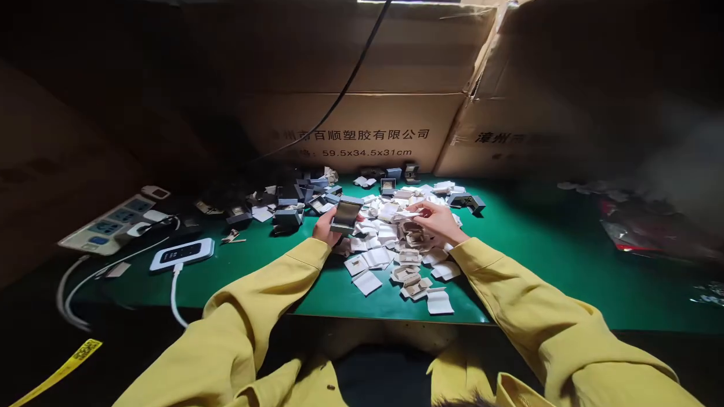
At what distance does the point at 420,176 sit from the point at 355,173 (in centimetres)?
23.1

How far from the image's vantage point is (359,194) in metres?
0.60

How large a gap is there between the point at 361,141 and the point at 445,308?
21.90 inches

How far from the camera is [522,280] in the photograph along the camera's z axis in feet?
0.88

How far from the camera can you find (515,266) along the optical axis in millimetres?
291

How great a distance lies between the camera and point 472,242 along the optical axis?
320 millimetres

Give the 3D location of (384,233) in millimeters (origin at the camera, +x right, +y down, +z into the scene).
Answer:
(52, 92, 422)

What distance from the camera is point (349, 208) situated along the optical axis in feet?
1.19

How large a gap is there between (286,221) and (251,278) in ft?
0.56

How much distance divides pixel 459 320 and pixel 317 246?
29.1cm

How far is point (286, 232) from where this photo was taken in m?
0.45

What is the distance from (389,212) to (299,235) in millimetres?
233

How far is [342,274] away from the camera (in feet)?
1.19

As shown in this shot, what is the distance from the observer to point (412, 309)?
30.9 centimetres

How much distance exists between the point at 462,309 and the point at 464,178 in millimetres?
545

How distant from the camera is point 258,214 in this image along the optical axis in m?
0.50

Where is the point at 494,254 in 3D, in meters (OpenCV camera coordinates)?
(0.220, 0.113, 0.304)

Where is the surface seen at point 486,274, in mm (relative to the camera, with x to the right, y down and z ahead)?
(203, 154, 298)
